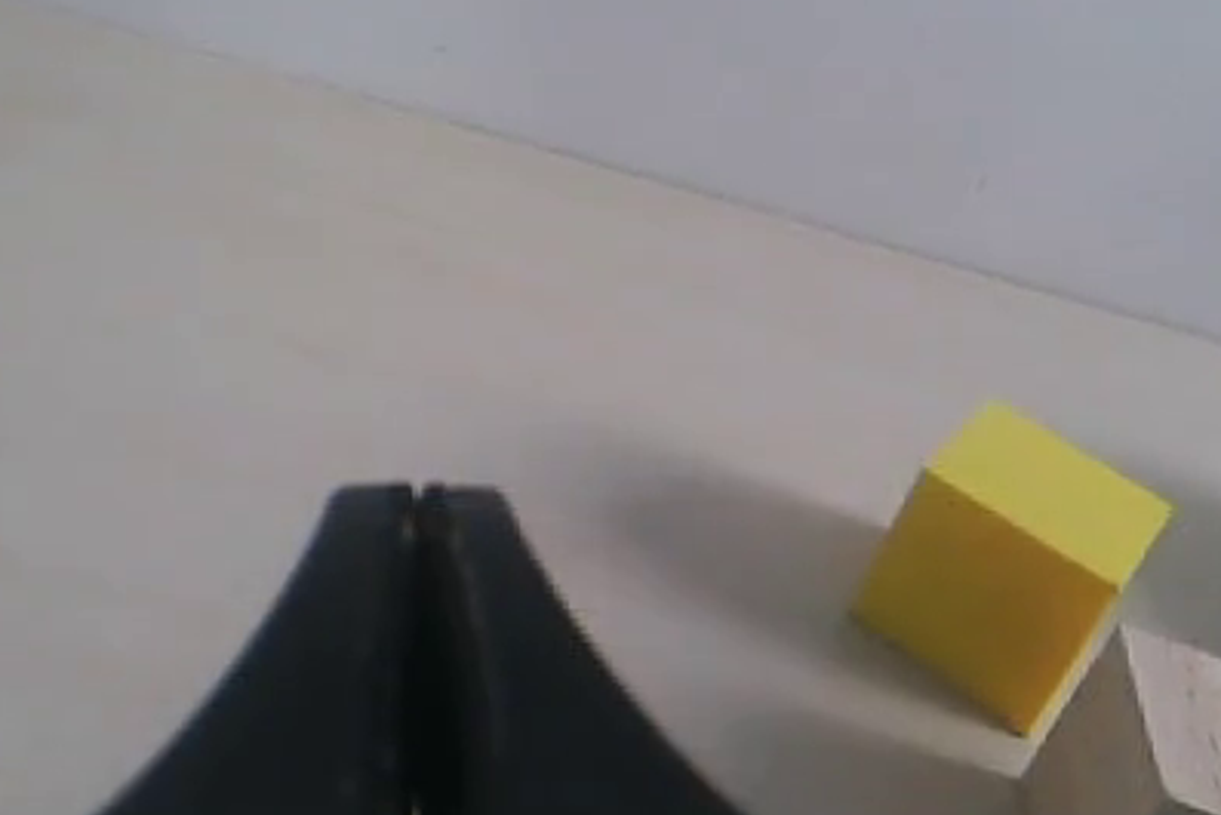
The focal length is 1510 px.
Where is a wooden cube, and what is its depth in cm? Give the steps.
Location: (1019, 539)
Edge pixels: (939, 669), (1075, 446)
Apparent span = sqrt((1075 - 939)^2 + (669 - 446)^2) = 261 px
True span ≈ 8.0 cm
Depth = focal length * true span / apparent span = 1510 * 8.0 / 261 = 46.3 cm
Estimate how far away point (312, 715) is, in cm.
8.2
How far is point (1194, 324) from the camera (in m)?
0.704
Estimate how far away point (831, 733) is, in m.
0.423
